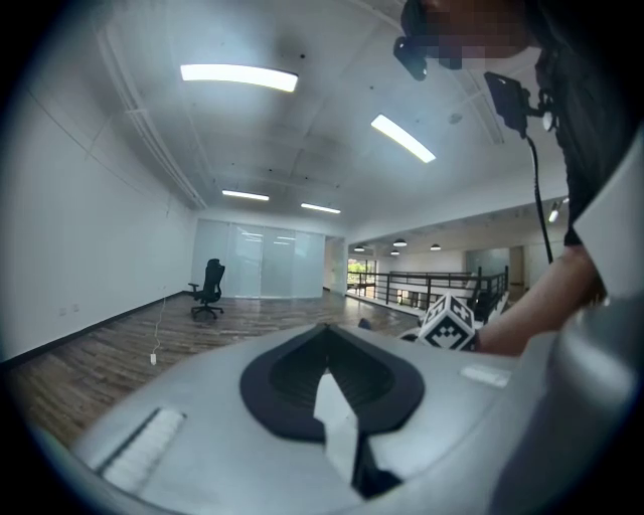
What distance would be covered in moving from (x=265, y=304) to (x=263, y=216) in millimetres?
2573

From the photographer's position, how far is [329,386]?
0.366 m

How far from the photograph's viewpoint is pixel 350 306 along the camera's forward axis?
3939 millimetres

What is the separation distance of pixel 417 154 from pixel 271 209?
13.394 feet

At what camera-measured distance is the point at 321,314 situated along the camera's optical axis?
320.6 cm

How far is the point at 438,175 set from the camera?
2.617 meters

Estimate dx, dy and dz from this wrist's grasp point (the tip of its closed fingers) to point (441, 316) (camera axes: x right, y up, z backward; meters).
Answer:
(0.159, -0.037, -0.065)

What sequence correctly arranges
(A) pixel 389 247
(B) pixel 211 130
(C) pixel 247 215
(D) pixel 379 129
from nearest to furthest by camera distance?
1. (D) pixel 379 129
2. (B) pixel 211 130
3. (C) pixel 247 215
4. (A) pixel 389 247

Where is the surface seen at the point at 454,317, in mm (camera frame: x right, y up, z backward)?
(183, -90, -165)

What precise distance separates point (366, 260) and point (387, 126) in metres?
5.007

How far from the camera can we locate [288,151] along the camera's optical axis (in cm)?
292.0

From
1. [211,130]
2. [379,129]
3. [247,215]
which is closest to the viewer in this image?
[379,129]

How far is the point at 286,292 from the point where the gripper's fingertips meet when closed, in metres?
4.754

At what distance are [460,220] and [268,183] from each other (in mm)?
4797

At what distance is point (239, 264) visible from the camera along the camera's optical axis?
407.9 cm

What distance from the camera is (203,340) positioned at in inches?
60.10

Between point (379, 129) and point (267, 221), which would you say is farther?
point (267, 221)

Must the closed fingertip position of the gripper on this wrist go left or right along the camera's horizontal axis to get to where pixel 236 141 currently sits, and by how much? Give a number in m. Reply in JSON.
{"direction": "left", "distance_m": 1.769}

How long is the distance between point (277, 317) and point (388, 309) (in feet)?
9.074

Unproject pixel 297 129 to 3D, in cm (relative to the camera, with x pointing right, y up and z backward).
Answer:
(-47.0, 225.9, -231.9)

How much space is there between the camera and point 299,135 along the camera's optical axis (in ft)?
8.075

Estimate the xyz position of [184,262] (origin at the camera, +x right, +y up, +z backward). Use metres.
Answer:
(-3.672, -0.246, -3.230)

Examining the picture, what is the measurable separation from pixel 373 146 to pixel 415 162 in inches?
42.00

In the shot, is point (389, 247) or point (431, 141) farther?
point (389, 247)

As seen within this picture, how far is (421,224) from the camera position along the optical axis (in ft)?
10.110

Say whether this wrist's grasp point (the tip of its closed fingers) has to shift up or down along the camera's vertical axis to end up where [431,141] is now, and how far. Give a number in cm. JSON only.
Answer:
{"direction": "up", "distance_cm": 213.5}

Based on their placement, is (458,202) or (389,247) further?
(389,247)
